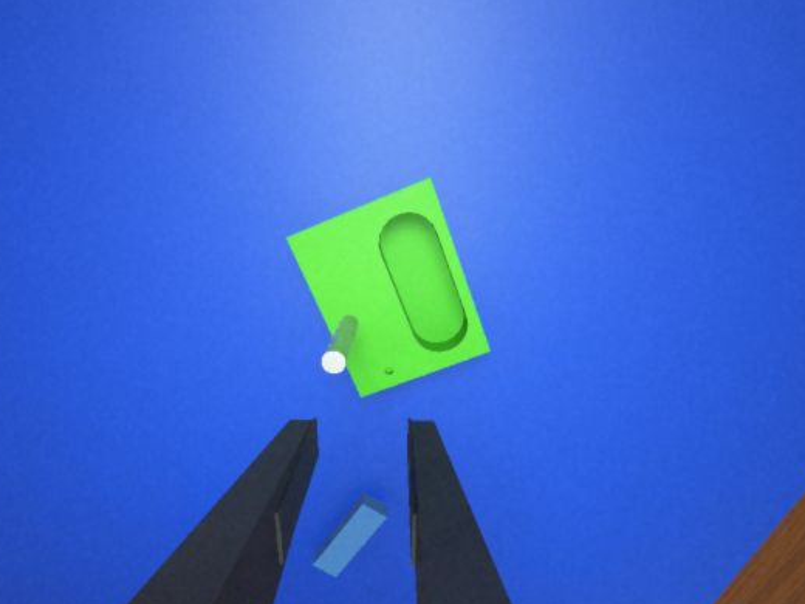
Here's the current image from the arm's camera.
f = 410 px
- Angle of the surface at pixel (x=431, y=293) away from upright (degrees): 90
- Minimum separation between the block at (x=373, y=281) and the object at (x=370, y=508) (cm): 8.9
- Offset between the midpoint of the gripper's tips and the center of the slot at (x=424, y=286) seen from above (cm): 3.2
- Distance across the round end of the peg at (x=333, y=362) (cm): 1.1
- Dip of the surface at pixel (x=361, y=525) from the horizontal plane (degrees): 0
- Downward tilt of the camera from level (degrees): 76
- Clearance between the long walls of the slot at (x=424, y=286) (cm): 3.2
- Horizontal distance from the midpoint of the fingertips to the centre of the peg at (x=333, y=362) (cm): 1.8
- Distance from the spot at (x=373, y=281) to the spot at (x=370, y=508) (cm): 16.6
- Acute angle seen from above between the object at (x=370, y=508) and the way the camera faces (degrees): 36
